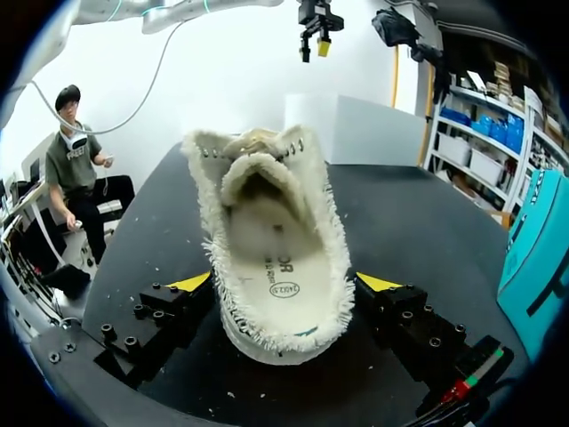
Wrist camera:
the spot at pixel <260, 372> z distance from camera (meters): 0.077
the spot at pixel <237, 349> camera depth (meters): 0.089
depth at the spot at pixel <273, 305> (meters): 0.091
relative depth the spot at pixel <162, 266> wrt the spot at pixel <188, 139> (meters): 0.032
range the spot at pixel <237, 349> to the spot at pixel <273, 305> (meters): 0.040
closest to lens, the spot at pixel <375, 78> or the spot at pixel <319, 122>: spot at pixel <319, 122>
